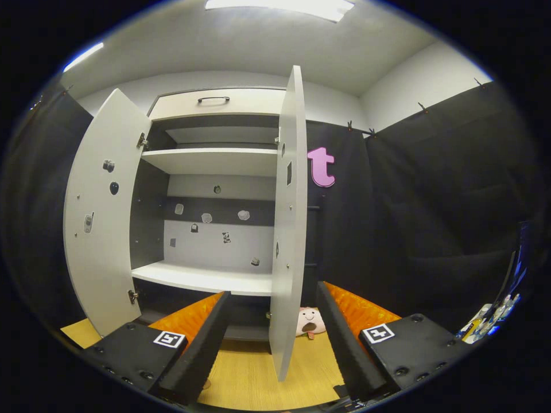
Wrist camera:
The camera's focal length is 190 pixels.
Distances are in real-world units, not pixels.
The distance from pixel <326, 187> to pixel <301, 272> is 98.3 cm.
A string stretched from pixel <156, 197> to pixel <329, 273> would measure 109.4 cm.
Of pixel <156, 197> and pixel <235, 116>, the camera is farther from pixel <156, 197>.
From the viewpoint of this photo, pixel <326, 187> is 114.9 cm away.
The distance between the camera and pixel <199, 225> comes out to 82.9 cm.
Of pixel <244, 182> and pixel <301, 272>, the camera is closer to pixel <301, 272>.
